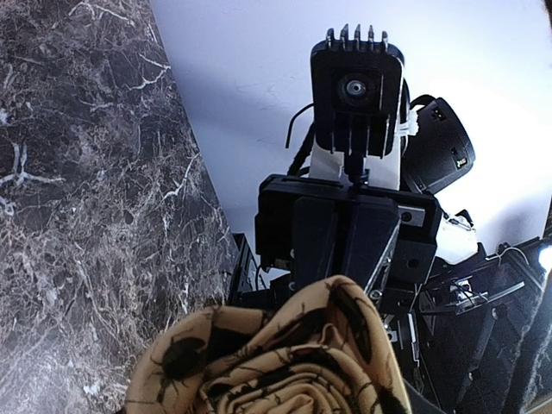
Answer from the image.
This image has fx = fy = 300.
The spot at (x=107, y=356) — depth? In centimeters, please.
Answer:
20.2 cm
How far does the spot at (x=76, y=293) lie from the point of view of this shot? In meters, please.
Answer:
0.193 m
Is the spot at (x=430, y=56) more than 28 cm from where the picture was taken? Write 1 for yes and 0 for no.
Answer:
1
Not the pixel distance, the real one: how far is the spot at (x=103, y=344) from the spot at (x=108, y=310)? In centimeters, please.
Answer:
3.1 cm
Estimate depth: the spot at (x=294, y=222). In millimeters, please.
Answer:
130 mm
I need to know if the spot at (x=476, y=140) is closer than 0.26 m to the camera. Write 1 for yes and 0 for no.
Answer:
0
